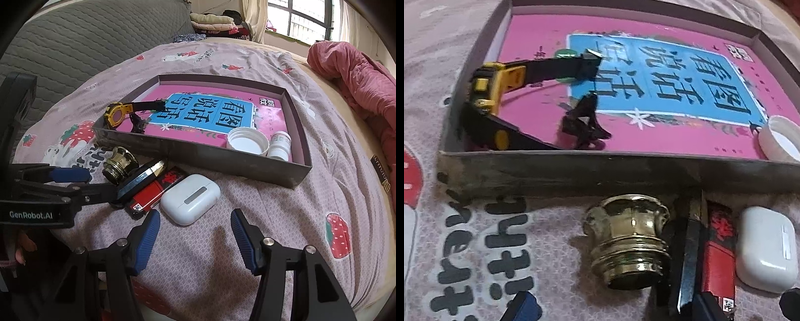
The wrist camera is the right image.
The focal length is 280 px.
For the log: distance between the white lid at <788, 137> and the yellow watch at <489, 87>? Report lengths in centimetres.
22.2 cm

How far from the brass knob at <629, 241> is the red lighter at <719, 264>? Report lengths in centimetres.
6.1 cm

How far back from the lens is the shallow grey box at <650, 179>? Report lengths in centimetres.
14.9 cm

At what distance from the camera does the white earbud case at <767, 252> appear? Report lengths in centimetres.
13.8 cm

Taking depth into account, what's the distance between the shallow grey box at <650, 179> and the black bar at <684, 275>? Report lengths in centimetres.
5.3 cm

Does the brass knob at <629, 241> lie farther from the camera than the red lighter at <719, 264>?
Nope

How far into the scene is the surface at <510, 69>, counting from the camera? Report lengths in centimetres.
16.1 cm

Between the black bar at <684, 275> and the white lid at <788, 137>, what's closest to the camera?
The black bar

